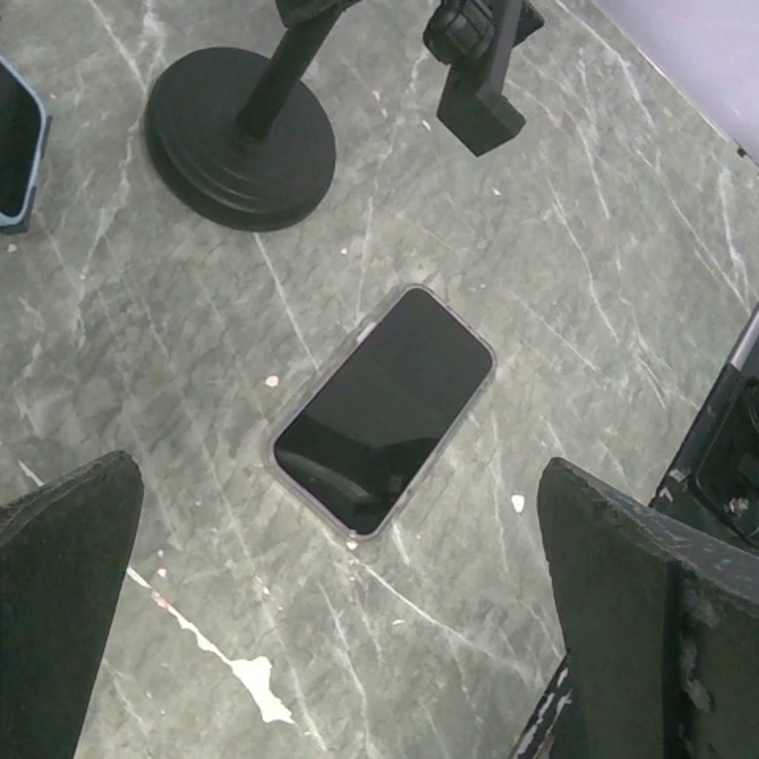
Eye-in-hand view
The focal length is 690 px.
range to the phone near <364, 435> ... 0.362 m
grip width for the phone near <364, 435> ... 0.072 m
